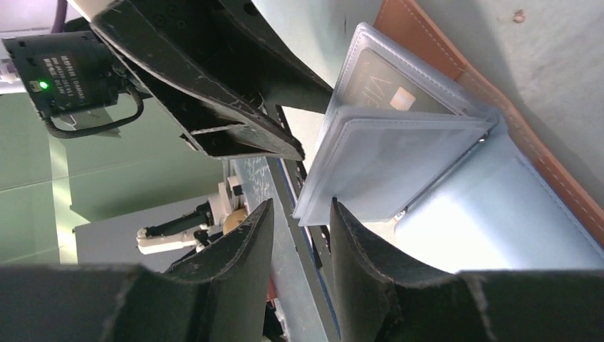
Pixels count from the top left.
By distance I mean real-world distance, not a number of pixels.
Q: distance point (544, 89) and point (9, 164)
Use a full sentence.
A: In the real scene, point (544, 89) and point (9, 164) are separated by 2028 millimeters, point to point.
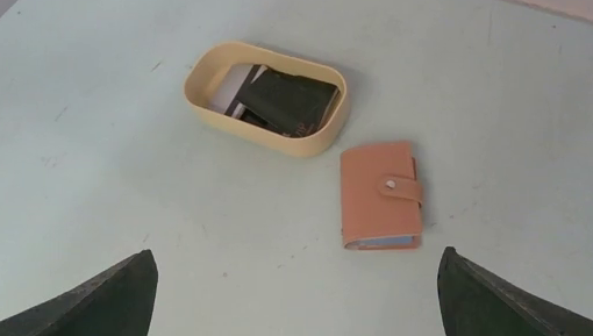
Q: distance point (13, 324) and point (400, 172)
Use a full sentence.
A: In the real scene, point (13, 324) and point (400, 172) are separated by 437 millimeters, point to point.
